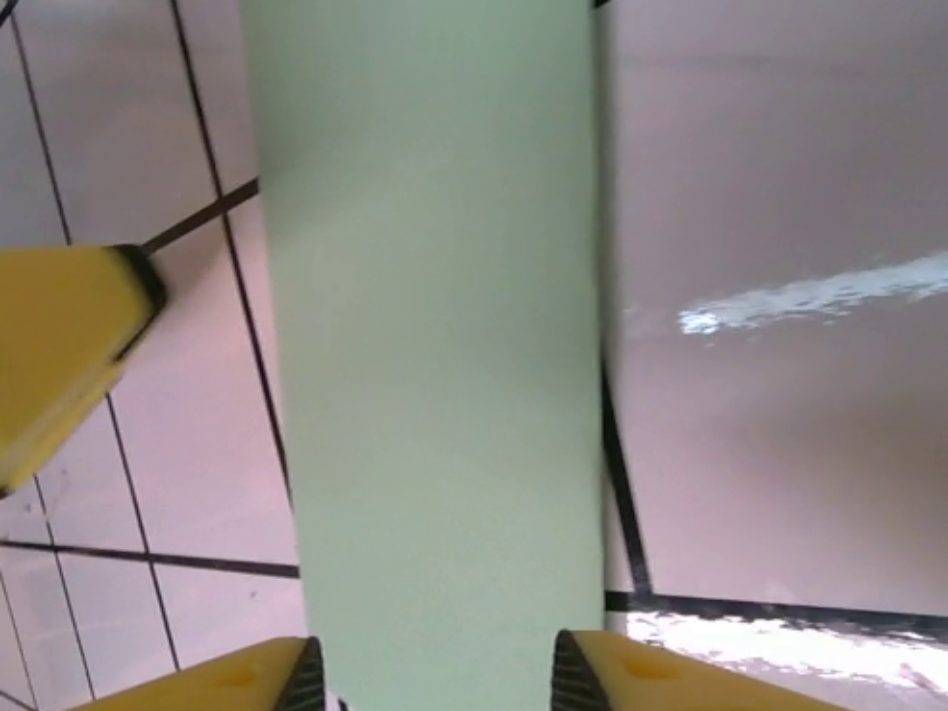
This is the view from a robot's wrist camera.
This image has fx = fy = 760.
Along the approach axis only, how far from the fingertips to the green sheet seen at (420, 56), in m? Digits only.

0.089

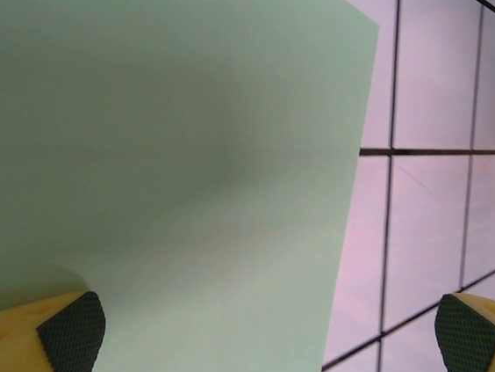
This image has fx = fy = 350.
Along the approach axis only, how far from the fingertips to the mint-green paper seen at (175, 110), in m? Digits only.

0.035

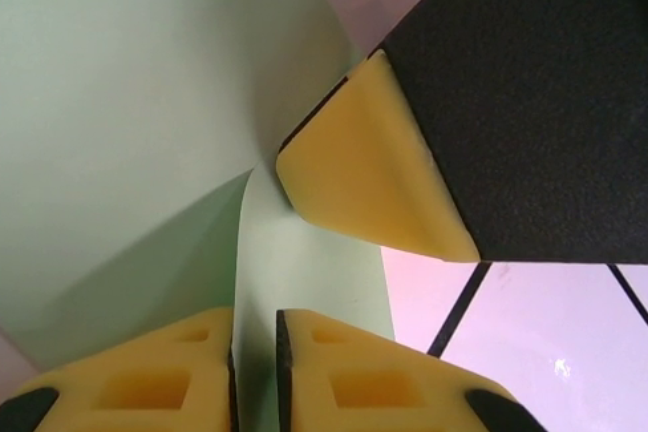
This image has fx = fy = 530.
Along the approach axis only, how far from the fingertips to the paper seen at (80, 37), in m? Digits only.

0.026

